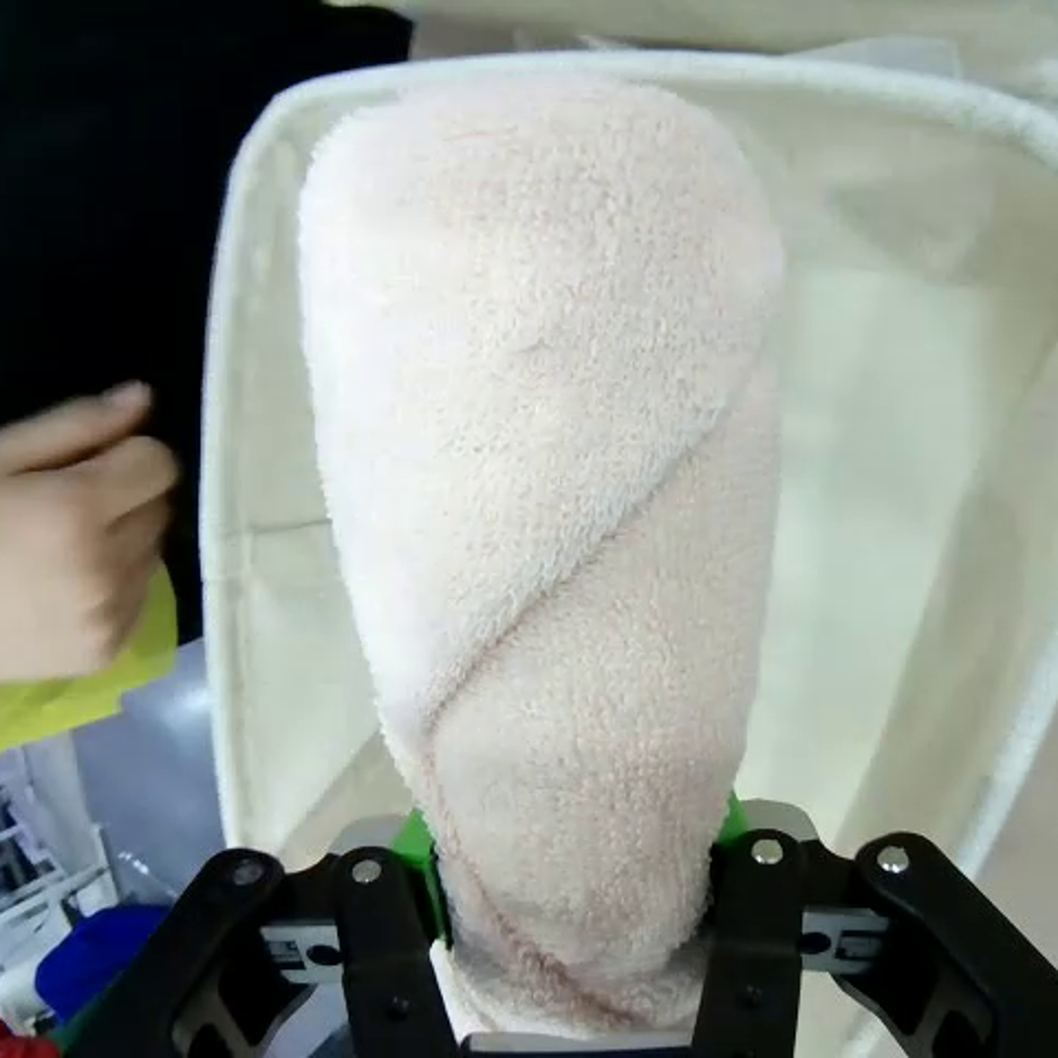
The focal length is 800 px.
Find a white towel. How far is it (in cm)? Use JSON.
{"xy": [543, 254], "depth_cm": 8.2}
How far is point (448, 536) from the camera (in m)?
0.094
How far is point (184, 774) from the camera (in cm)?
219.1
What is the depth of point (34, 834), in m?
3.557
